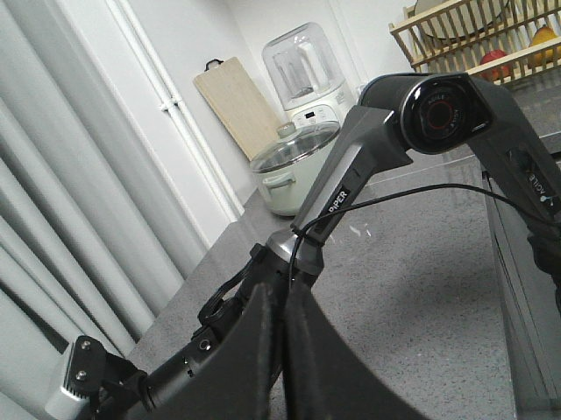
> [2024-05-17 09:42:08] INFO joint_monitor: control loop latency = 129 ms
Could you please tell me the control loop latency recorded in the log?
129 ms
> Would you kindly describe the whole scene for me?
A black robotic arm stretches across a speckled grey surface in what looks like a kitchen setting. Behind it are a pot with a glass lid, a wooden board and a white appliance with a clear front. A pale curtain hangs on the left, and a wooden slatted container with some round fruit-like items sits at the upper right.
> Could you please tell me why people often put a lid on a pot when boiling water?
A lid traps heat and steam, so the water boils faster and uses less energy.
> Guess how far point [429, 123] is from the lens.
13.1 inches
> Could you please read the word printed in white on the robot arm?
It says "PiPER".
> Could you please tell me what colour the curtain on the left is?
The curtain is white or very light grey.
